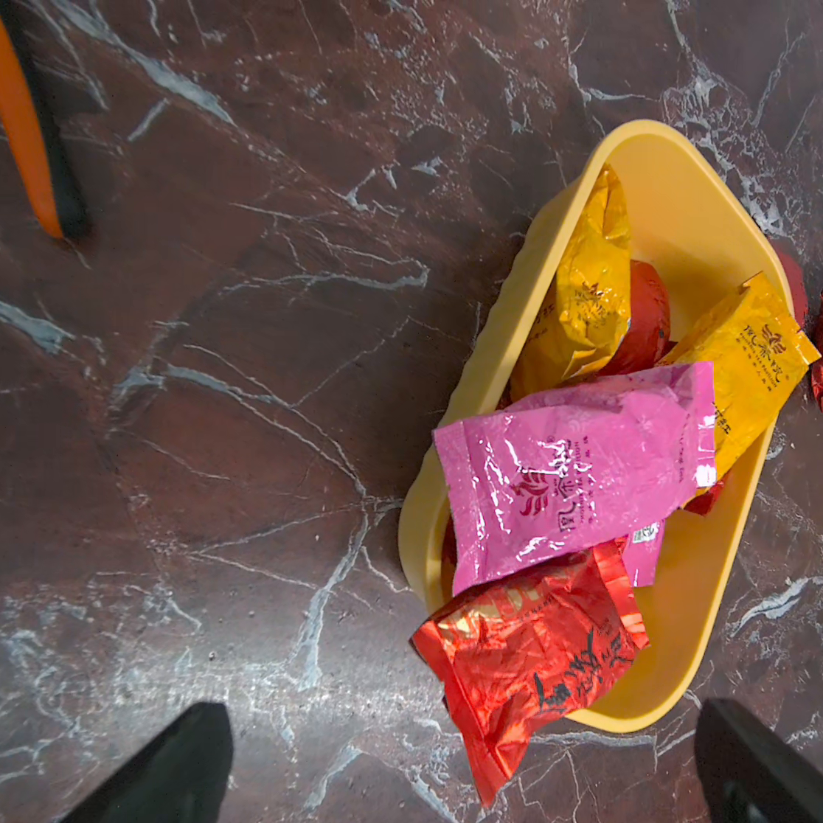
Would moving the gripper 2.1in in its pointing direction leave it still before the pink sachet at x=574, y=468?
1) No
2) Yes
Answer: 2
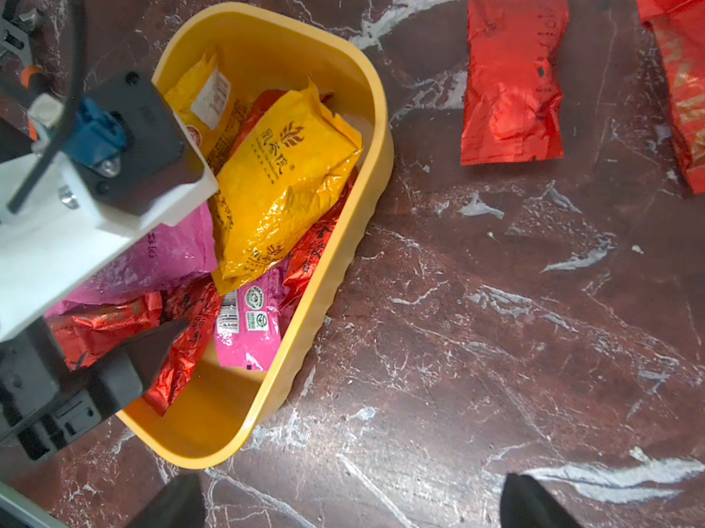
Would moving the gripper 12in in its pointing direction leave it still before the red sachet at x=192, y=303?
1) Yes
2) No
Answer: 2
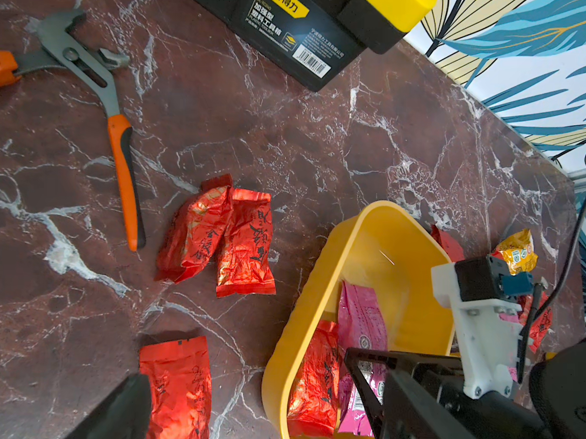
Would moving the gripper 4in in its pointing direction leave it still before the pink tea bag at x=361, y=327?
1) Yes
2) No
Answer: 1
